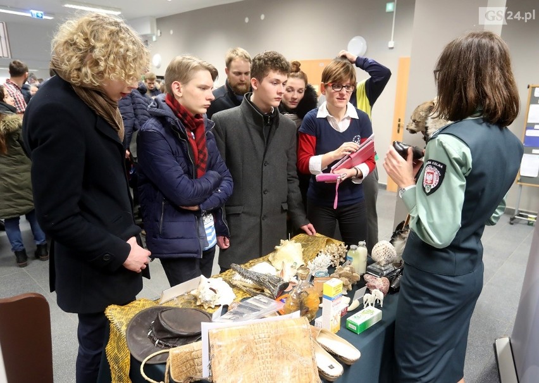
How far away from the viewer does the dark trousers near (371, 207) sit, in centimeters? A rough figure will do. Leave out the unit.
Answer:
342
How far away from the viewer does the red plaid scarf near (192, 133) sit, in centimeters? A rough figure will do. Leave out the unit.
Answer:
223
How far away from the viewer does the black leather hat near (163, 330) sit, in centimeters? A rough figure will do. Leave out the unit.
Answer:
166
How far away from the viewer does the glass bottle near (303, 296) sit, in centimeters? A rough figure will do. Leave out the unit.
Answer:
182
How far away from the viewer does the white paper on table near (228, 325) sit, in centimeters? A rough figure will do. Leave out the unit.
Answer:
146
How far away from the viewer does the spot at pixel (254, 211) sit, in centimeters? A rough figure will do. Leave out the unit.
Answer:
255
